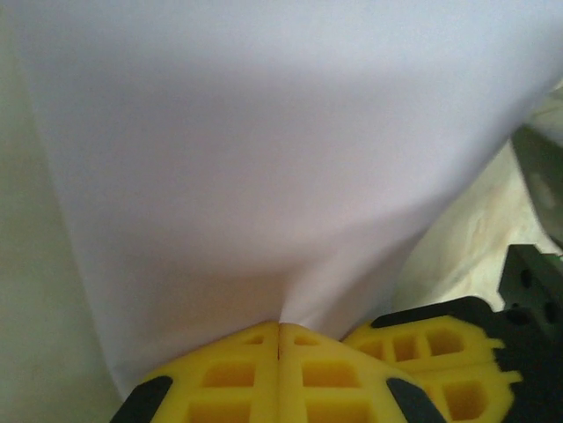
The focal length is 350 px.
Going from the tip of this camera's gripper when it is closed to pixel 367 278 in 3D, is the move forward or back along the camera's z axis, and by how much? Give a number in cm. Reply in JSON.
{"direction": "forward", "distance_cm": 3.3}

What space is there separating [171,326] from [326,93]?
0.07 metres

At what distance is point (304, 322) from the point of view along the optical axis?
0.357 feet

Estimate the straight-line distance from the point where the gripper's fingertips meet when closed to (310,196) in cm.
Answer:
4.1

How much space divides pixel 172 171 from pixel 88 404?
0.05 m

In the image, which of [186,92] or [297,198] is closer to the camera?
[186,92]

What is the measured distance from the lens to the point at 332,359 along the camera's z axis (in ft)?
0.24

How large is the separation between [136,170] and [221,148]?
0.02 metres

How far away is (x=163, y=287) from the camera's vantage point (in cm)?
7.6

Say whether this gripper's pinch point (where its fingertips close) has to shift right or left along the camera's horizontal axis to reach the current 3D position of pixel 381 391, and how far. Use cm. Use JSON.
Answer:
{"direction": "right", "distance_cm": 1.8}

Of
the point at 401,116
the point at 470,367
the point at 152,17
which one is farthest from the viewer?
the point at 401,116

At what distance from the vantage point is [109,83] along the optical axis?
0.197ft

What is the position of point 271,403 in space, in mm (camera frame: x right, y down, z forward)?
(-1, 31, 57)

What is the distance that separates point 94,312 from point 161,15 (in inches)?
2.28

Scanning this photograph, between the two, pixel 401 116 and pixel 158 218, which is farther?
pixel 401 116

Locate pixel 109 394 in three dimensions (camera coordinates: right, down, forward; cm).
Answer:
(-3.6, 3.9, 7.5)

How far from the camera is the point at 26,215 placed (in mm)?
57

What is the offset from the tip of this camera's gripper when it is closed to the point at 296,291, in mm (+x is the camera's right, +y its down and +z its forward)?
(5, -12, 9)

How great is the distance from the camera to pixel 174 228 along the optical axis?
7.5cm

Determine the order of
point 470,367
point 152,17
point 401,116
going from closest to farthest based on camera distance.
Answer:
point 152,17 → point 470,367 → point 401,116

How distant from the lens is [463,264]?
18.4 cm

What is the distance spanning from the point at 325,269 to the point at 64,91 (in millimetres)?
82

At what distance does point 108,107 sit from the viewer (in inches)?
2.41

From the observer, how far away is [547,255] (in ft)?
0.40

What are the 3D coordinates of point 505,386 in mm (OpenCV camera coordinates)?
(58, 43, 86)
